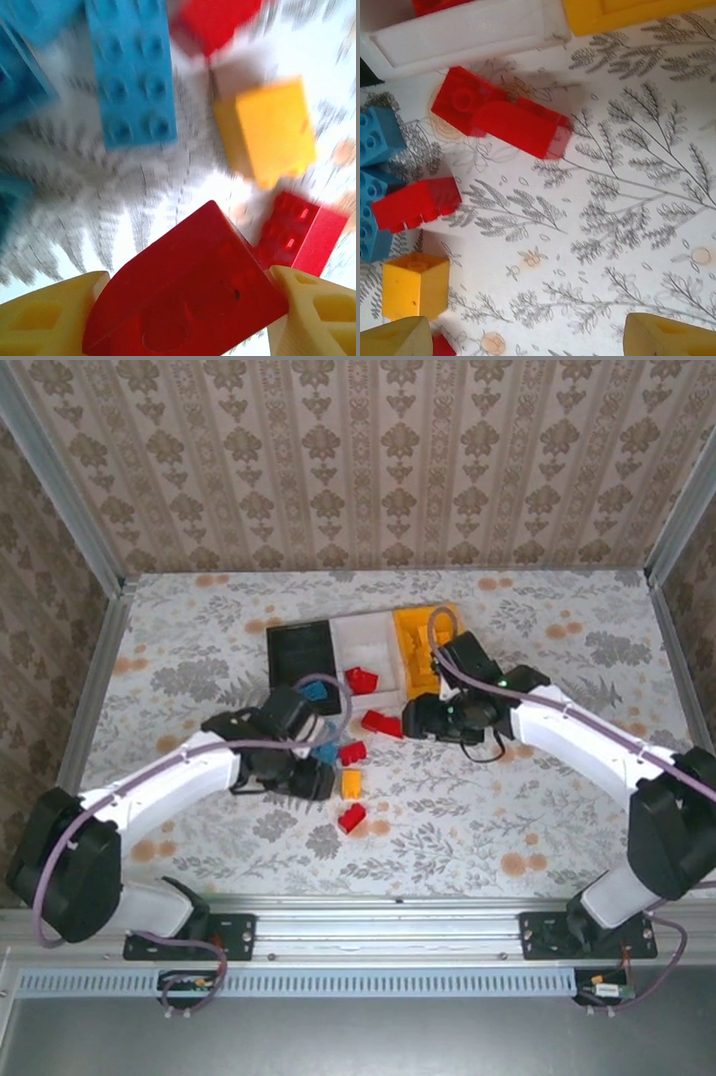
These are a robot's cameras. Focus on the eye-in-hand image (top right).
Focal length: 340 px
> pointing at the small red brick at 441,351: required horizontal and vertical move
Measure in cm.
Slide 5.9 cm to the left and 12.9 cm down.
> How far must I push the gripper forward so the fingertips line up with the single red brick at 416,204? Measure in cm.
The single red brick at 416,204: 11.8 cm.
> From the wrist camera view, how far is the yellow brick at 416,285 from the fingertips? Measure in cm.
It's 14.0 cm.
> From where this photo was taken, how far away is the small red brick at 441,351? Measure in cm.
Close to 24.2 cm.
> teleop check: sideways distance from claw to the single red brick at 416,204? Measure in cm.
Approximately 6.6 cm to the left.
